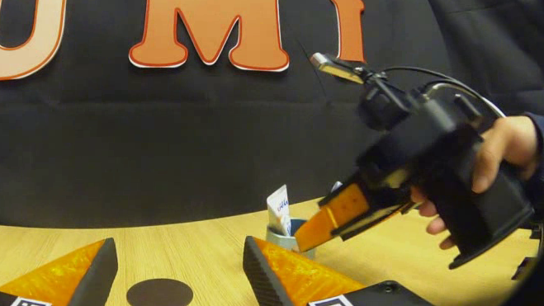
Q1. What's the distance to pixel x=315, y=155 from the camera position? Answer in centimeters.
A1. 76 cm

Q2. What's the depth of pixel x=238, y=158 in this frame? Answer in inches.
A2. 25 in

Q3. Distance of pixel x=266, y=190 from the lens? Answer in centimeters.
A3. 69 cm

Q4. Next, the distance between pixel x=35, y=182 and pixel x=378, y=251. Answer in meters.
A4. 0.75 m

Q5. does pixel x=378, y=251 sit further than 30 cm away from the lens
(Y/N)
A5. Y

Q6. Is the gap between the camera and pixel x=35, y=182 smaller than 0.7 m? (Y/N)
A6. Y

